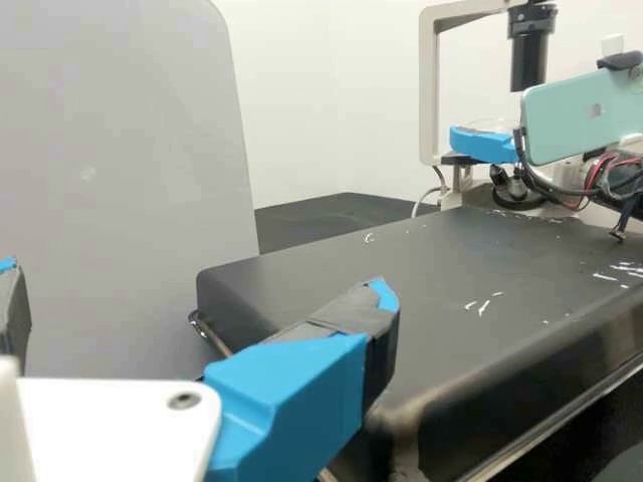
camera-nearest of the black tray at x=452, y=270 and pixel x=296, y=66 - the black tray at x=452, y=270
distance camera to the large white box at x=111, y=181 - 0.344 m
which nearer pixel x=198, y=47 or pixel x=279, y=154 - pixel x=198, y=47
pixel x=231, y=133 z distance from camera - 0.399 m
measured depth of pixel x=446, y=406 - 0.182 m
pixel x=413, y=162 camera distance - 1.155 m
